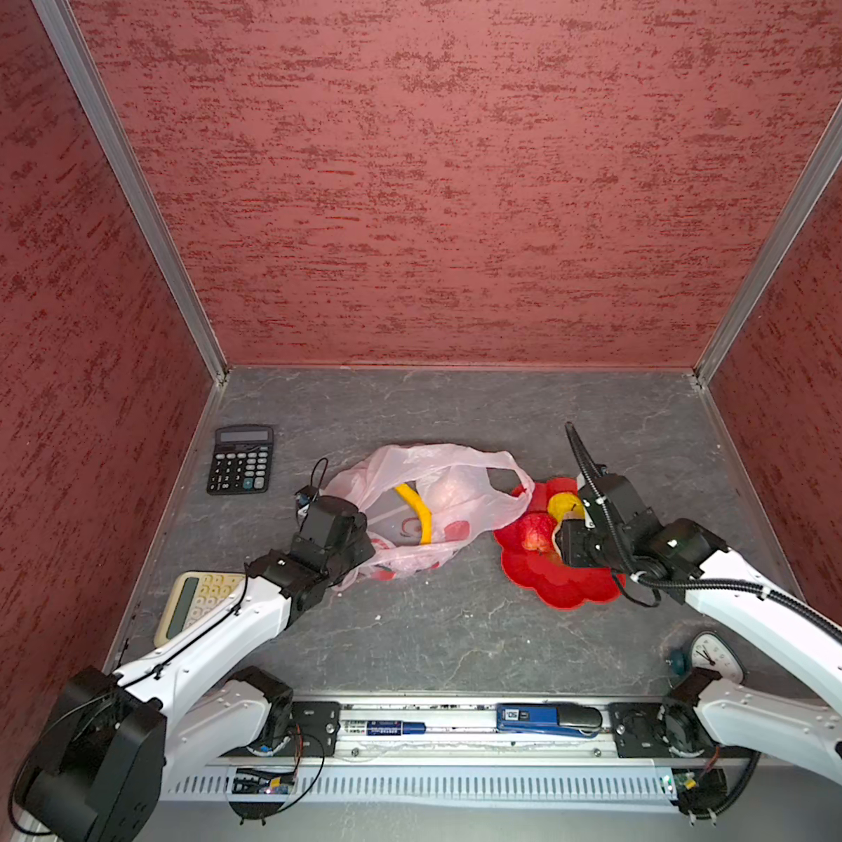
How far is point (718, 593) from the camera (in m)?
0.522
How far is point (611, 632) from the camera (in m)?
0.854
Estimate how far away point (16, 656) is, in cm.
67.5
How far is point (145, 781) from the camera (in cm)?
42.2
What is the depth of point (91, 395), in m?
0.819
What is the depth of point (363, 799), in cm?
70.6
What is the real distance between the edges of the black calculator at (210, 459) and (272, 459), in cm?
12.6
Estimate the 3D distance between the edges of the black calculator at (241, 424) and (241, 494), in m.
0.155
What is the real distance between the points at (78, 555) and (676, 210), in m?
1.190
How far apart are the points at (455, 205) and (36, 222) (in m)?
0.647
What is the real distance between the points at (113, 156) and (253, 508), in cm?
66.4
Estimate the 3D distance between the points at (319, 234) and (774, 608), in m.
0.924
